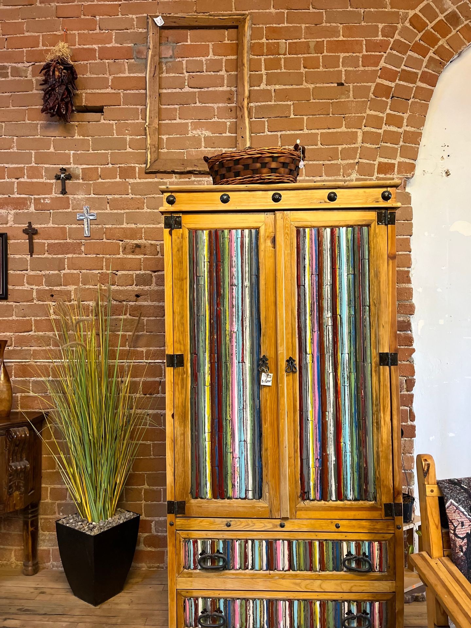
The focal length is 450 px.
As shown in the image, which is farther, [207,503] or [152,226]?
[152,226]

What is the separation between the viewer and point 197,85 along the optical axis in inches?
104

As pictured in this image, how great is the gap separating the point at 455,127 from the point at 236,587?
2.71 meters

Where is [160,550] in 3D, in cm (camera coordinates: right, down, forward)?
(-44, 138, 264)

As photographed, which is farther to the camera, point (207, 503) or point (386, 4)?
point (386, 4)

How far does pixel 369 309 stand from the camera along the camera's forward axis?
6.09 feet

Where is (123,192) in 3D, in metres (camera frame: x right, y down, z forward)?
(-0.66, -0.72, 2.68)

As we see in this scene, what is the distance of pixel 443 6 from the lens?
2592 mm

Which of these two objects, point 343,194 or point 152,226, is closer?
point 343,194

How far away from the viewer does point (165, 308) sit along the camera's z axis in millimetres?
1987

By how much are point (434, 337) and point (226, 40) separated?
2117mm

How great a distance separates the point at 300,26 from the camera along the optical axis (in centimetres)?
262

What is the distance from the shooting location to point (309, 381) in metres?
1.87

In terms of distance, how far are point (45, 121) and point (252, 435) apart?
222 cm

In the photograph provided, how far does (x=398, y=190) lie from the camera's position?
261 cm

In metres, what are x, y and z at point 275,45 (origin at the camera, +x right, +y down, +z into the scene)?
(0.23, -1.56, 2.62)

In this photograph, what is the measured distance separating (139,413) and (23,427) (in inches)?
24.4

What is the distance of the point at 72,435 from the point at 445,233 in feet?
7.87

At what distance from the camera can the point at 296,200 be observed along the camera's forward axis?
186 centimetres

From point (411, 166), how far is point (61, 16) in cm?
224

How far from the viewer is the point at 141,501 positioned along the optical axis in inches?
105
